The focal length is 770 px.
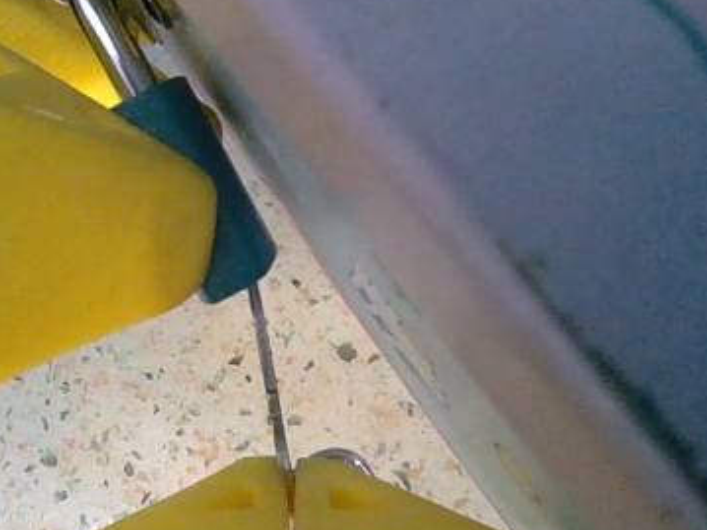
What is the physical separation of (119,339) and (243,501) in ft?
0.298

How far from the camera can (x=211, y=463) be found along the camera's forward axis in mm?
150

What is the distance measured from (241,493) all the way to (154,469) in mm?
79

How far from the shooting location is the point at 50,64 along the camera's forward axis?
0.100m

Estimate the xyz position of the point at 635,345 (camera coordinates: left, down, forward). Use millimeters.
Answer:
(-12, 3, 35)

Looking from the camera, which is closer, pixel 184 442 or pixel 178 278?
pixel 178 278

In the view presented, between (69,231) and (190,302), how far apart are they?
92mm

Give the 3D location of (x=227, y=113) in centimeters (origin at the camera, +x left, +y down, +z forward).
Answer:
(1.5, -1.8, 9.2)

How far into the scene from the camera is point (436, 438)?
5.43 inches

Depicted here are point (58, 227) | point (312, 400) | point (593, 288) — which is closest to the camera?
point (593, 288)

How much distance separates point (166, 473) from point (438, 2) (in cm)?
13.3

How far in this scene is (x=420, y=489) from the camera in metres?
0.137

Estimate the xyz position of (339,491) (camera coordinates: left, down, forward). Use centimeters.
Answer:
(0.2, 2.4, 8.3)

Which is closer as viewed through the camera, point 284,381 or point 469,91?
point 469,91

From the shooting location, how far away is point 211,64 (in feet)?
0.260

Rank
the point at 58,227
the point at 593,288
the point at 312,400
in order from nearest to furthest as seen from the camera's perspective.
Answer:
the point at 593,288 → the point at 58,227 → the point at 312,400

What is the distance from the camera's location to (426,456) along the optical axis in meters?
0.138

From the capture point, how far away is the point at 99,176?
0.068 meters

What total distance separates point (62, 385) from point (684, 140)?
15.5 centimetres

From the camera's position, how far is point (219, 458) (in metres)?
0.150

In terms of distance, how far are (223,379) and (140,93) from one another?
0.269 feet

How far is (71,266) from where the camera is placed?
70 millimetres

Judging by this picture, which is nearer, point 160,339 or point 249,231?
point 249,231
